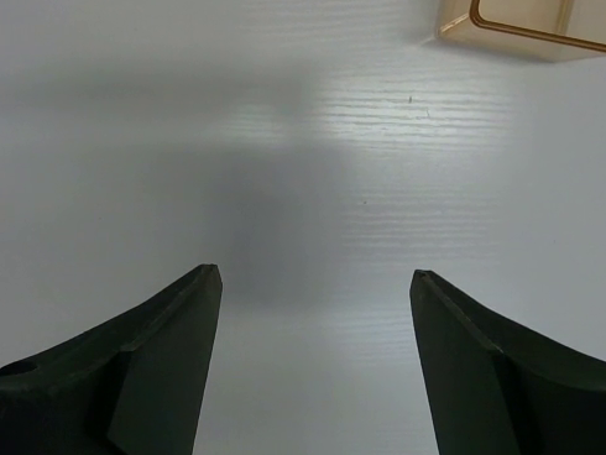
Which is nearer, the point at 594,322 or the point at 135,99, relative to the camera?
the point at 135,99

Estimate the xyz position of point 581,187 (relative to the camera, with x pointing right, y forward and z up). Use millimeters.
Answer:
(164, 278, 24)

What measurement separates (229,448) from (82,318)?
12.2cm

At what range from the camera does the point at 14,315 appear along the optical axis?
292mm

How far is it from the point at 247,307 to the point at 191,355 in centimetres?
17.7

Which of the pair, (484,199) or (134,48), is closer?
(134,48)

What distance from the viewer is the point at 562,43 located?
0.210 metres

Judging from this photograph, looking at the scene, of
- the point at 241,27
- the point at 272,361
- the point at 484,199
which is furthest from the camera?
the point at 272,361

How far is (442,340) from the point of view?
108mm

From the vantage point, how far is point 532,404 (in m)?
0.063

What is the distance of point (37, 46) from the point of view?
25.7 cm

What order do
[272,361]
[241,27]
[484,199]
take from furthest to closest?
[272,361] → [484,199] → [241,27]

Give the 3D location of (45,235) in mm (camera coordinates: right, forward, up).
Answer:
(-147, 281, -4)

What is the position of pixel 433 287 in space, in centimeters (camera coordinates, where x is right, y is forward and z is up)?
(3.2, 12.0, -1.5)

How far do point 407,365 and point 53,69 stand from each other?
10.41 inches

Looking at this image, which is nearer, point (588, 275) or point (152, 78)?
point (152, 78)

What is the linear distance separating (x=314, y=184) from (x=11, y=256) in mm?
178

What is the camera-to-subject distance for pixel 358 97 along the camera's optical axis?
0.265 metres

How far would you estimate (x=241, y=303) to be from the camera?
0.291 m

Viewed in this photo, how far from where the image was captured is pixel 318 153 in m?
0.272

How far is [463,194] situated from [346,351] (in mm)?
117

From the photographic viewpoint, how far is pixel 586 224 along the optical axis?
28.3 centimetres

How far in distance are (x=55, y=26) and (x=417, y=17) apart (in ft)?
0.632
